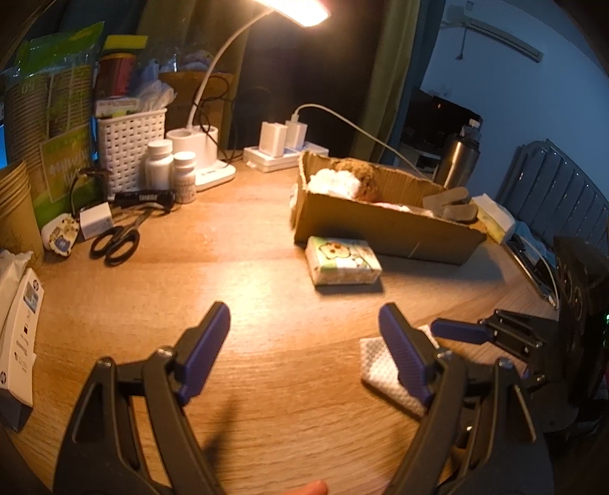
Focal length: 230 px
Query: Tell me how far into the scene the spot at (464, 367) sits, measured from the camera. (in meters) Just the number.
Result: 0.061
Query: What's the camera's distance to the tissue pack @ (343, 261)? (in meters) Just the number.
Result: 0.208
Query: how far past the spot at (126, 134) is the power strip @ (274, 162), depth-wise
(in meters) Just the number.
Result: 0.187
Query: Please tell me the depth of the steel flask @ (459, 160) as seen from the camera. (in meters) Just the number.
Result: 0.404
